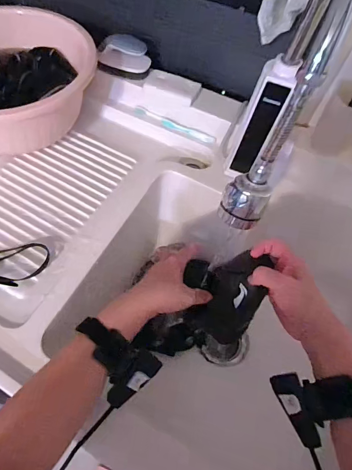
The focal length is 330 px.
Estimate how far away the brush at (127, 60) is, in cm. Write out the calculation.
Edge pixels: (97, 57), (151, 58)
True size across the view: about 10.7 cm
Size in pixels = sqrt((151 - 97)^2 + (58 - 57)^2) = 54 px
Distance = focal length * true size / size in pixels = 330 * 10.7 / 54 = 65.4 cm
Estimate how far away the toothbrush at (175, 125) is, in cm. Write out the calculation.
Edge pixels: (134, 111), (214, 143)
True size across the view: about 17.6 cm
Size in pixels = sqrt((214 - 134)^2 + (143 - 111)^2) = 86 px
Distance = focal length * true size / size in pixels = 330 * 17.6 / 86 = 67.5 cm
